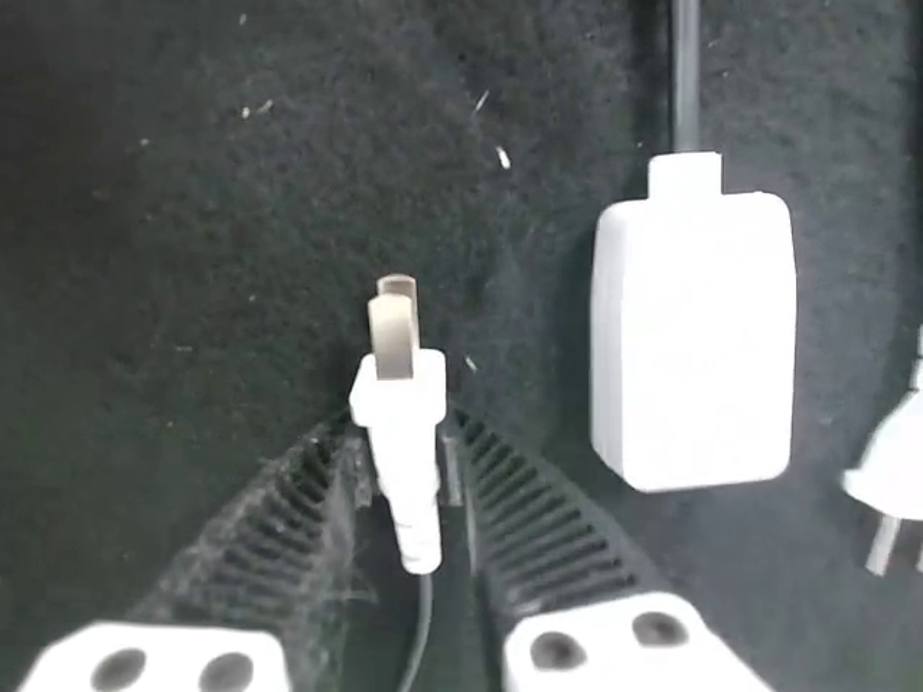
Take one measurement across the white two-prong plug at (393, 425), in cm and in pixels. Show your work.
Real span ≈ 1.4 cm
Edges: (355, 425), (437, 425)
Apparent span = 437 − 355 = 82 px
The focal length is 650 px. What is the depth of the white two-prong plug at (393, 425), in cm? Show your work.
Depth = focal length × real span ÷ apparent span = 650 × 1.4 ÷ 82 = 11.1 cm
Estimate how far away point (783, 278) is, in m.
0.11
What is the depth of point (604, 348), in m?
0.11
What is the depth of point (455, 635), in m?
0.13
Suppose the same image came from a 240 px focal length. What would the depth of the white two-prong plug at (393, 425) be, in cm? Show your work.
Depth = focal length × real span ÷ apparent span = 240 × 1.4 ÷ 82 = 4.1 cm
